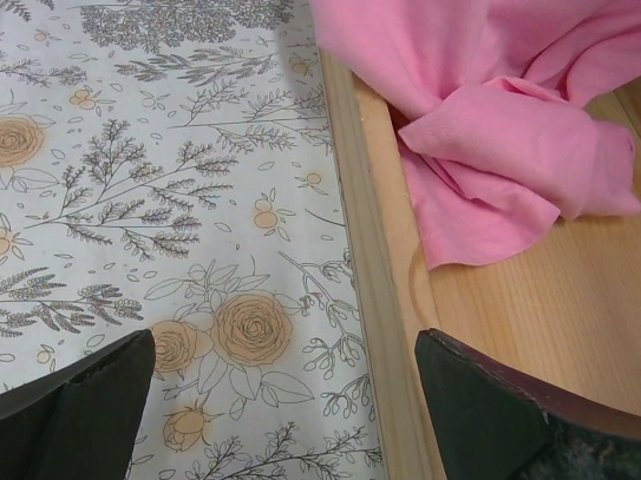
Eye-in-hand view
**Work out how far the gripper fingertips are from the wooden tray at (568, 310).
a. 338 mm b. 101 mm c. 184 mm d. 55 mm**
c

